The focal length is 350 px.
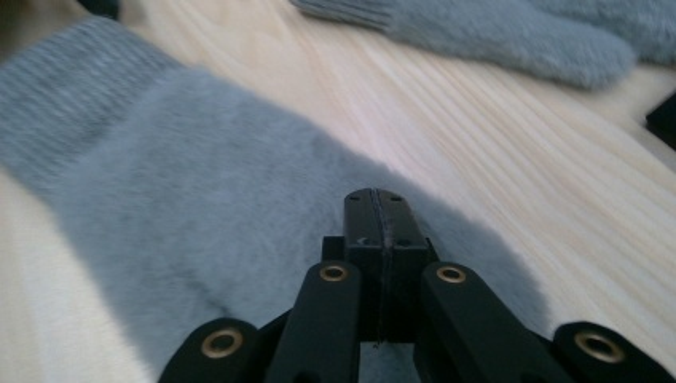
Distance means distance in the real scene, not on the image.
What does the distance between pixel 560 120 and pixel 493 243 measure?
0.236 feet

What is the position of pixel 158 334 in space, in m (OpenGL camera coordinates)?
(-0.058, -0.046, -0.111)

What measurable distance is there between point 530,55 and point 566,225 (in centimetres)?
8.2

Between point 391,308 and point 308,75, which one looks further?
point 308,75

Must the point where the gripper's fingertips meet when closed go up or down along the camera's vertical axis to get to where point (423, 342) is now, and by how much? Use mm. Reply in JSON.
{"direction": "down", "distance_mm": 26}

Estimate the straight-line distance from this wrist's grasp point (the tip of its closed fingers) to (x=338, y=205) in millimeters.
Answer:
27

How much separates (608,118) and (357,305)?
0.542 ft

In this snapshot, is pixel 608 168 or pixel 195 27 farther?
pixel 195 27

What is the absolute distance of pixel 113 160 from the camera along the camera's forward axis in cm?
15.5

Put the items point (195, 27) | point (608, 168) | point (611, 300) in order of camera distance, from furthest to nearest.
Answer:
point (195, 27) → point (608, 168) → point (611, 300)

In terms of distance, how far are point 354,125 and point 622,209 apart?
11.8 cm

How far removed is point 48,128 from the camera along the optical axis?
155 millimetres

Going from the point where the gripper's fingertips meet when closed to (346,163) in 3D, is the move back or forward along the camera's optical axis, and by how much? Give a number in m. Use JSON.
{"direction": "forward", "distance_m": 0.041}

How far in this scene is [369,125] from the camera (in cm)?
16.5

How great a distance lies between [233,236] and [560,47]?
16.8 centimetres

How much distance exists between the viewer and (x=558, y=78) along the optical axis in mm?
167

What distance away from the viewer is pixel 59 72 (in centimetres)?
16.2

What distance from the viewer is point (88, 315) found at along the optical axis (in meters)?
0.135

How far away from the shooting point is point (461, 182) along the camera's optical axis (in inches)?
5.89

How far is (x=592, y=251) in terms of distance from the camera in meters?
0.135

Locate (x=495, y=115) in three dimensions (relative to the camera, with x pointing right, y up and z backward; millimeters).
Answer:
(75, 36, -164)

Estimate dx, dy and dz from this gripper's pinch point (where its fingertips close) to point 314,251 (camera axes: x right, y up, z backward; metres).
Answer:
(-0.017, -0.015, -0.012)

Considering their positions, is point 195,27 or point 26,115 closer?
point 26,115

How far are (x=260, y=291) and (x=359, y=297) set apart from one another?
0.063 metres

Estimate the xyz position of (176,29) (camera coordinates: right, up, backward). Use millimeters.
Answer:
(-95, 95, -203)

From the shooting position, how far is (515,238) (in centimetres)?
13.8

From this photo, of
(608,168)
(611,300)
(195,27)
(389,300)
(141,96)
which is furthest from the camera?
(195,27)
